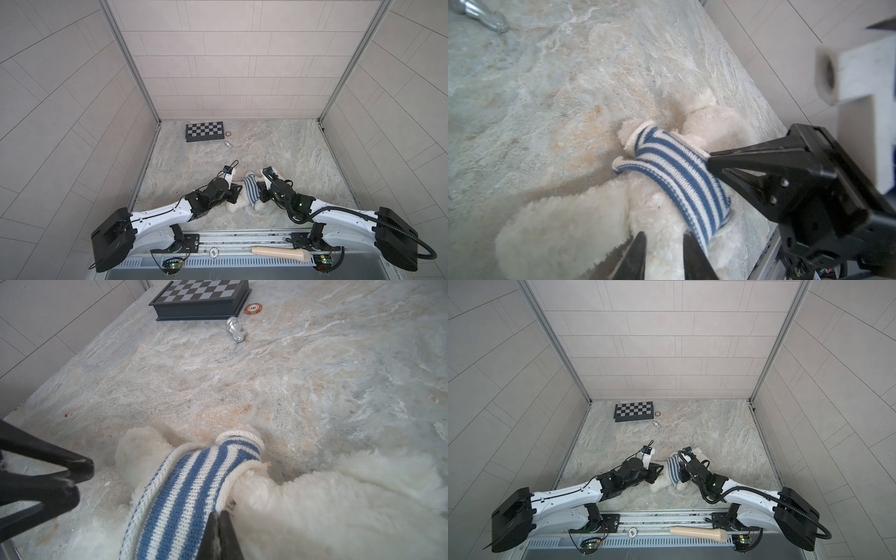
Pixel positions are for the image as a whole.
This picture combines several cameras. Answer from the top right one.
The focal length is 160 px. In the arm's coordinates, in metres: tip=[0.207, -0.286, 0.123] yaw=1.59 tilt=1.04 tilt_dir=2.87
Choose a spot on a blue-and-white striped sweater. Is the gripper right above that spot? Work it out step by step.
Blue-and-white striped sweater: at (678, 179)
Spot straight below the gripper: (619, 241)
Offset right in the picture ~ 0.030 m
Offset up in the picture ~ 0.046 m
Picture right, in the arm's axes = (cos(yaw), sin(yaw)) = (cos(1.59), sin(1.59)) = (-0.019, 1.000)
Picture up, in the arm's axes = (-sin(yaw), cos(yaw)) = (-1.000, -0.019)
Move = offset right * picture right + offset up * picture up = 0.030 * (-0.019, 1.000) + 0.046 * (-1.000, -0.019) = (-0.047, 0.029) m
Goal = tip + move = (0.207, -0.286) + (-0.047, 0.029) = (0.160, -0.257) m
Distance to move = sqrt((-0.047)**2 + 0.029**2) = 0.055 m
Lined up (within 0.02 m)? 0.055 >= 0.02, so no
